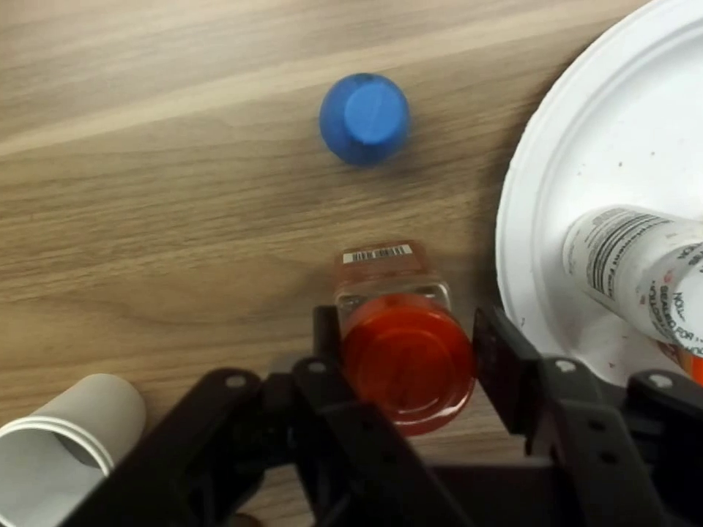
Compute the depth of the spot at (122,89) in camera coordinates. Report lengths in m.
0.249 metres

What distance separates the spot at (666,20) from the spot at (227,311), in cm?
23.2 centimetres

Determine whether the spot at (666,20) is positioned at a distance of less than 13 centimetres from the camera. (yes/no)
No

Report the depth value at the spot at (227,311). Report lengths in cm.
27.6 centimetres

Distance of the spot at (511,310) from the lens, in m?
0.253 metres

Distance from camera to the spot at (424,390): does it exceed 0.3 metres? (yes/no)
No

